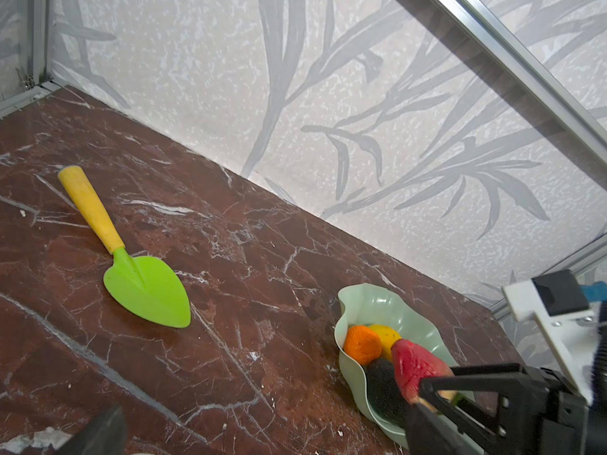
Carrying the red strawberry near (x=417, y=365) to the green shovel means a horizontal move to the left in the frame.
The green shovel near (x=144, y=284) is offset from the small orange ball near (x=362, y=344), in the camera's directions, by 257 mm left, 79 mm up and 66 mm back.
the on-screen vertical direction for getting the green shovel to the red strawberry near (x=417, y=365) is down
